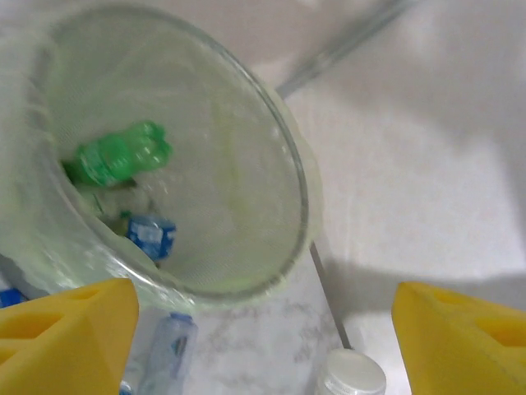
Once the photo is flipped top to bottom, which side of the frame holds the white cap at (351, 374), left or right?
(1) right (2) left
(1) right
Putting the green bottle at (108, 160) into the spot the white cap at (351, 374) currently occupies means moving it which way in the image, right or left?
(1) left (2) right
(2) right
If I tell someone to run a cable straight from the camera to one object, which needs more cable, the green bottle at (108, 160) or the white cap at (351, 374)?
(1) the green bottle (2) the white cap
(1) the green bottle
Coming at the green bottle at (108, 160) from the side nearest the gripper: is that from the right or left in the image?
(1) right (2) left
(1) right
